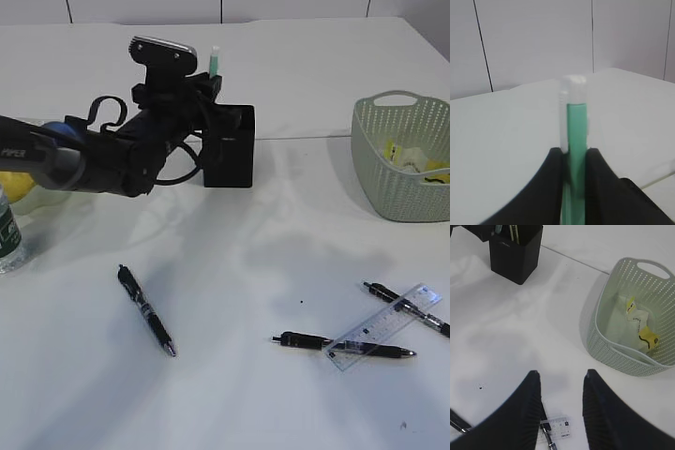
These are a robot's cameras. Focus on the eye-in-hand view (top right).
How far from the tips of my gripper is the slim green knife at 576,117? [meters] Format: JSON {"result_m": 0.027}
